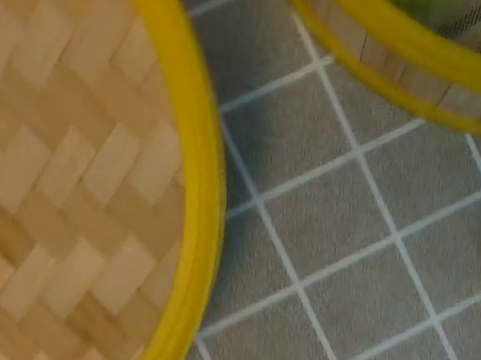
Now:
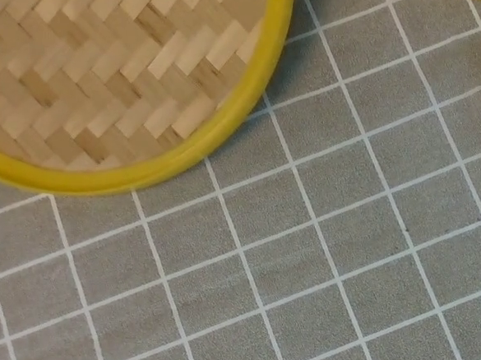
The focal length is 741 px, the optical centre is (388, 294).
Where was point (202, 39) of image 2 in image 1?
[83, 265]
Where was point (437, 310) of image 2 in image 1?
out of view
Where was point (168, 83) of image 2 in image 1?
[34, 329]
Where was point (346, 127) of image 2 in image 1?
[311, 358]
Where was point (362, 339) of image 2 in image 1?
out of view
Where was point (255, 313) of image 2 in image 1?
out of view
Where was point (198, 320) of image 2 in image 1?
out of view
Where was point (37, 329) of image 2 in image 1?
out of view
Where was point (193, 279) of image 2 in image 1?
out of view
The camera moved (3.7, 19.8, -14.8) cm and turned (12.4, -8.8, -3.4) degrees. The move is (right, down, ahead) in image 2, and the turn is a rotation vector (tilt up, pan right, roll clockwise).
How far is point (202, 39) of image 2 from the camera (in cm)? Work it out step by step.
In image 1: (83, 265)
Lens distortion: small
With the camera's turn undone = (83, 265) rotated by (-12.4, 8.8, 3.4) degrees = (204, 410)
Shift in y = 410 - 39 = 371 px
Pixels from centre = 410 - 294 = 116 px
Depth = (focal length * move down - pixels from centre * move ahead) / shift = (741 * 19.8 - 116 * (-14.8)) / 371 = (14671.8 - (-1716.8)) / 371 = 16388.6 / 371 = 44.2 cm
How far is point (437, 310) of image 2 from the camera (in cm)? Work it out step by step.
In image 1: out of view, so can't triangulate
Depth ≈ 42.6 cm
